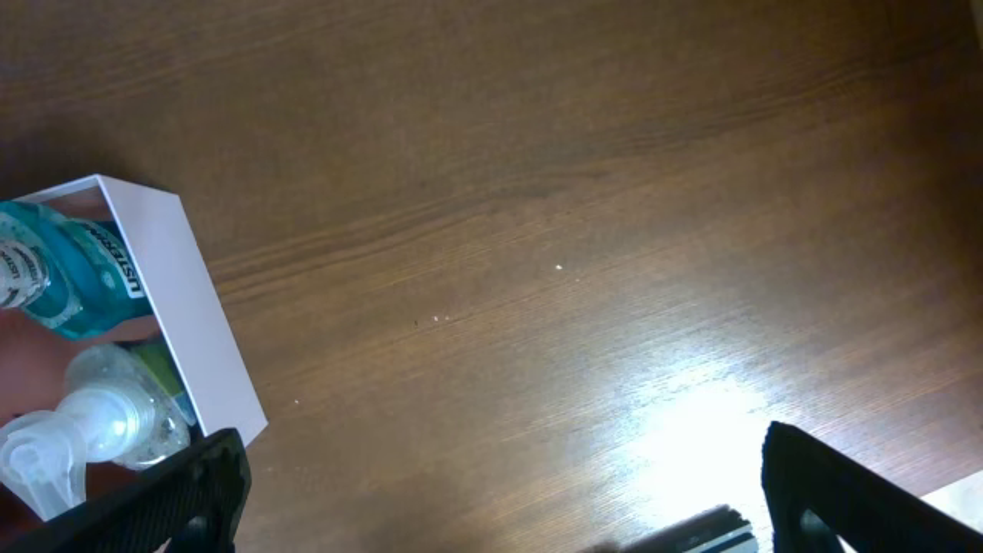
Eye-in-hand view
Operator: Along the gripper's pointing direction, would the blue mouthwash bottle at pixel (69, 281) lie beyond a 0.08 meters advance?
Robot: Yes.
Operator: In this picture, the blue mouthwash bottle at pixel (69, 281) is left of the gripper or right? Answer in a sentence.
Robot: The blue mouthwash bottle at pixel (69, 281) lies to the gripper's left.
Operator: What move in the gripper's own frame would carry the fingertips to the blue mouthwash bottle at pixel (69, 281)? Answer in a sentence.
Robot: In the end effector's own frame, reaching the blue mouthwash bottle at pixel (69, 281) takes a move of 0.209 meters to the left, 0.034 meters down and 0.149 meters forward.
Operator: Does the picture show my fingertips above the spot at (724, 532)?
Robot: Yes.
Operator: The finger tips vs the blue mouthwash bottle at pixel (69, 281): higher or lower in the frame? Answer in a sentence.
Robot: The finger tips are lower in the frame.
